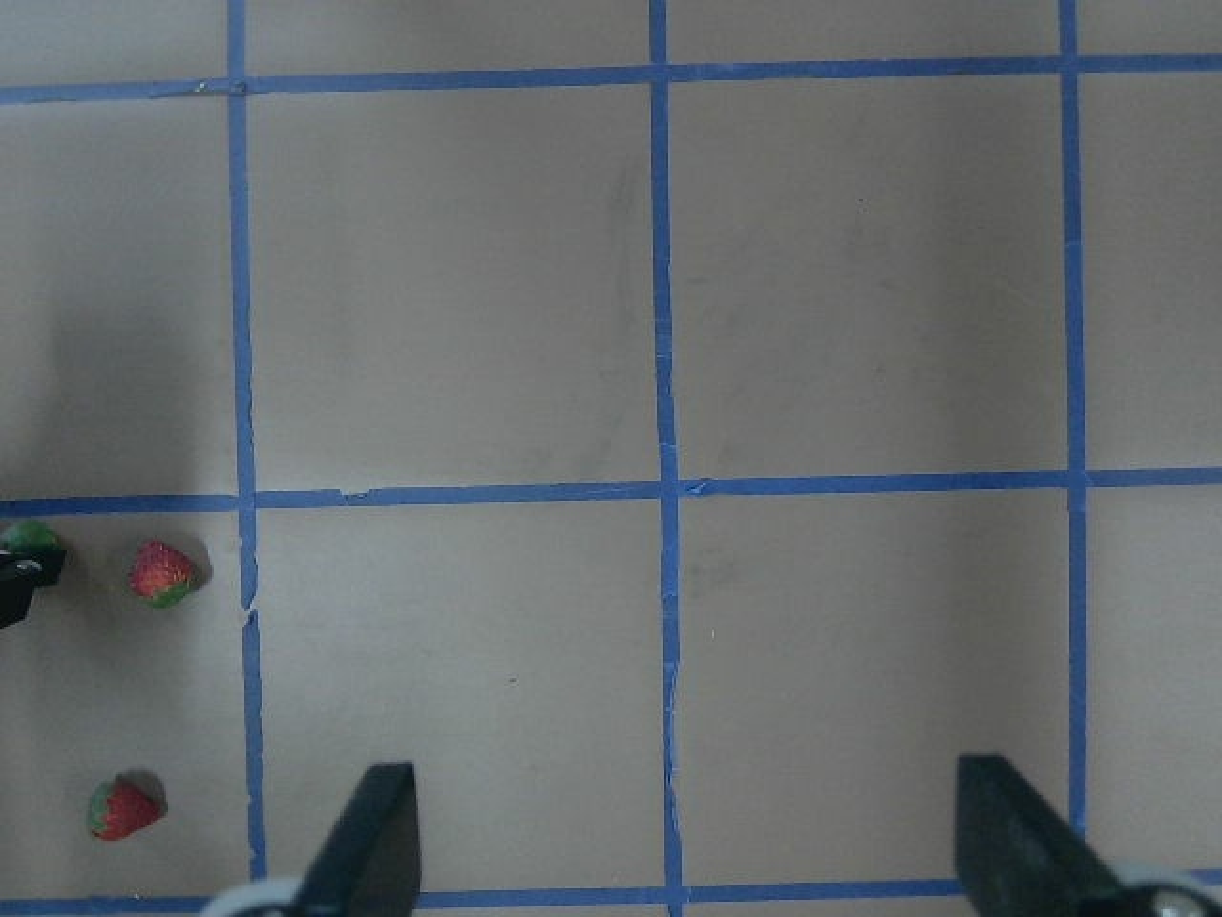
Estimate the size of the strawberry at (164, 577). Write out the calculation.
True size ≈ 3.2 cm
Endpoints: (134, 563), (189, 590)
Size in the image = √((189 − 134)² + (590 − 563)²) = 61 px
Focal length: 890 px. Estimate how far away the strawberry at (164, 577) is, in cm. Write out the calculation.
Distance = focal length × true size ÷ size in the image = 890 × 3.2 ÷ 61 = 46.7 cm
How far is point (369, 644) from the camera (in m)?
0.513
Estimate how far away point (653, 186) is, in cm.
50.6
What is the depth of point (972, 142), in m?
0.505
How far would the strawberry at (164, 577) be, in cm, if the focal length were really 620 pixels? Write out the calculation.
Distance = focal length × true size ÷ size in the image = 620 × 3.2 ÷ 61 = 32.5 cm
